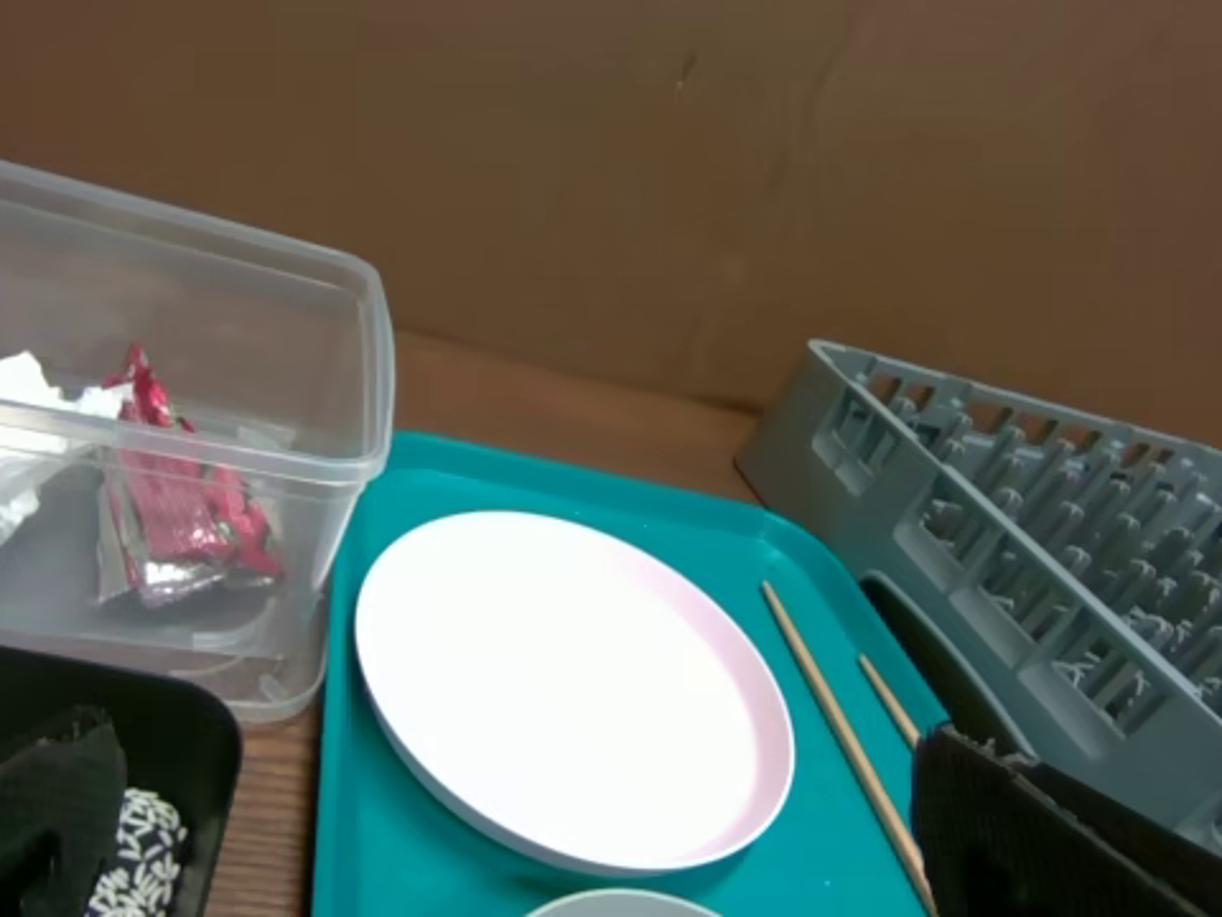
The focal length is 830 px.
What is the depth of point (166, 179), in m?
0.537
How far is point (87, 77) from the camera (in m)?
0.500
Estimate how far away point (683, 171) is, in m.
0.588
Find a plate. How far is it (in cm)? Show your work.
Position in the image: (579, 699)
Edge pixels: (367, 574), (773, 818)
Apparent size = sqrt((773 - 367)^2 + (818 - 574)^2) = 474 px
Physical size ≈ 18.1 cm
Distance = focal length * physical size / apparent size = 830 * 18.1 / 474 = 31.7 cm
